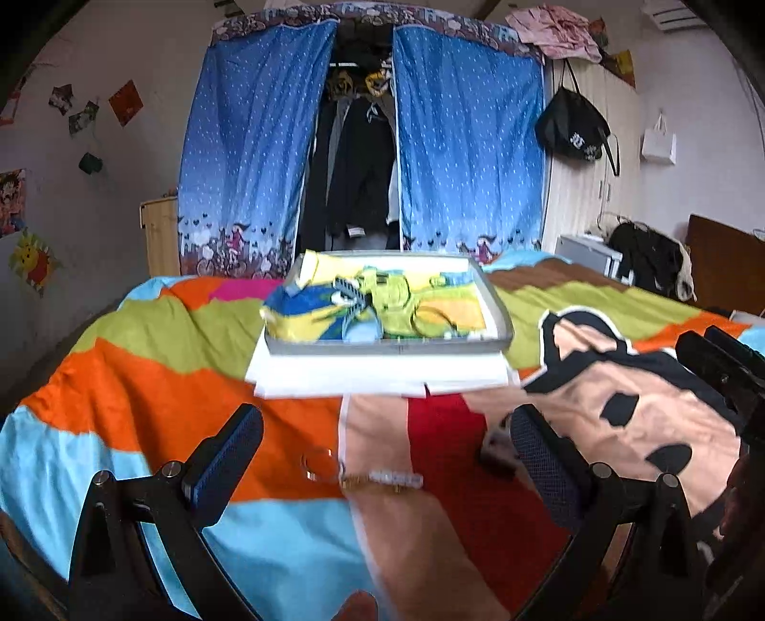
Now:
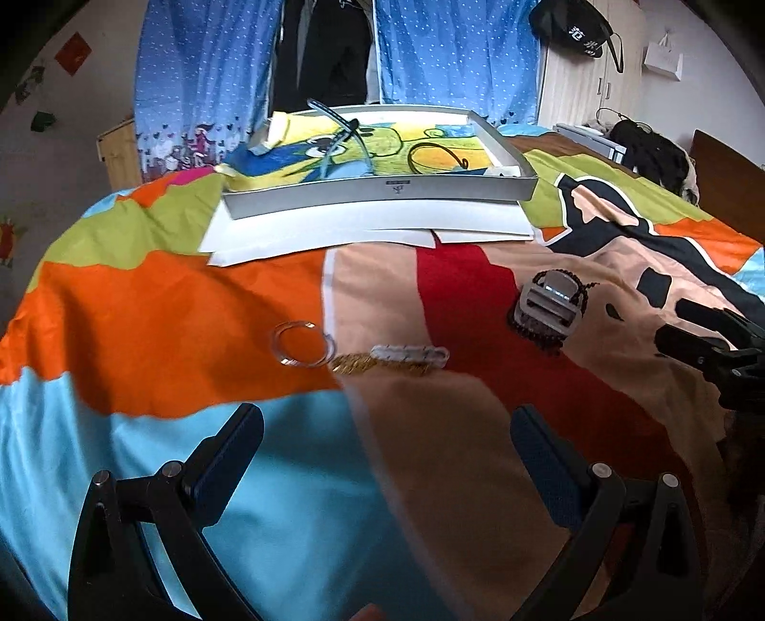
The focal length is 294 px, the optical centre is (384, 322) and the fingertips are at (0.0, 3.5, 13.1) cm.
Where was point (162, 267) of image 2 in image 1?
[213, 385]
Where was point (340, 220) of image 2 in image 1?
[354, 373]
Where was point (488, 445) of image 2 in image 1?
[446, 546]
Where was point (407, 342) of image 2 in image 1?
[395, 469]
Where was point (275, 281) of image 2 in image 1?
[303, 416]
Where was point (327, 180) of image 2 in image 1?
[346, 343]
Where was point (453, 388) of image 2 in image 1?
[425, 505]
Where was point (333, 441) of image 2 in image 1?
[338, 535]
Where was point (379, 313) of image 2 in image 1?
[377, 447]
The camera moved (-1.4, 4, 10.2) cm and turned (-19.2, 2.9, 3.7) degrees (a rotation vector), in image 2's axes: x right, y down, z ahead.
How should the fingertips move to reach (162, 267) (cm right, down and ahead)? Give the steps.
In image 1: (213, 385)
Lens distortion: too large to triangulate
Depth ≈ 22.7 cm
Right of the camera ≈ -22.0 cm
Down from the camera ≈ -5.4 cm
From the fingertips = (right, down, depth) − fingertips = (-22.0, -5.4, 22.7) − (0.0, 3.5, 13.1) = (-22.0, -8.9, 9.6) cm
Between the fingers? no
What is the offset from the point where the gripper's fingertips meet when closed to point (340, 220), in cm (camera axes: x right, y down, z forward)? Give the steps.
In image 1: (354, 373)
Lens distortion: too large to triangulate
Depth ≈ 27.1 cm
Right of the camera ≈ -4.3 cm
Down from the camera ≈ -9.8 cm
From the fingertips = (right, down, depth) − fingertips = (-4.3, -9.8, 27.1) − (0.0, 3.5, 13.1) = (-4.3, -13.3, 14.0) cm
Between the fingers? no
